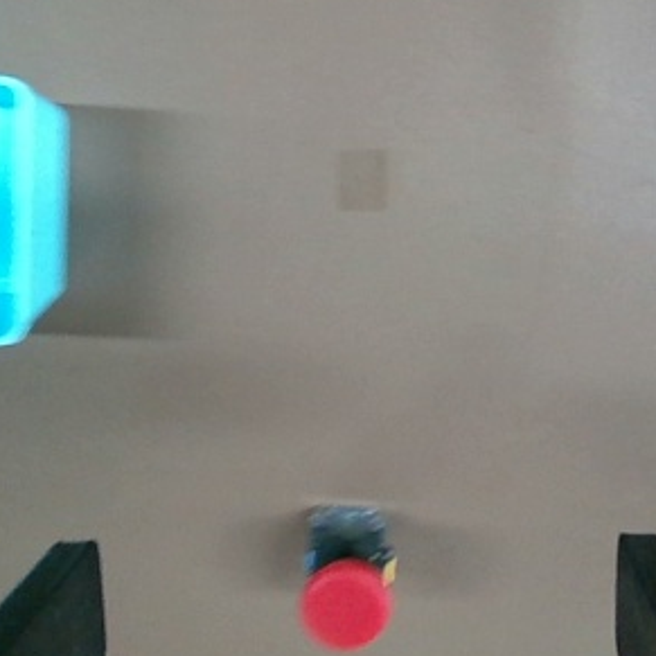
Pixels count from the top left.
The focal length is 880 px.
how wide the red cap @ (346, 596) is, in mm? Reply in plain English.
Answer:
The estimated width of the red cap @ (346, 596) is 37 millimeters.
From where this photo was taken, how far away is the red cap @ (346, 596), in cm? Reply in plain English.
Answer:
The depth of the red cap @ (346, 596) is 37.0 centimeters.
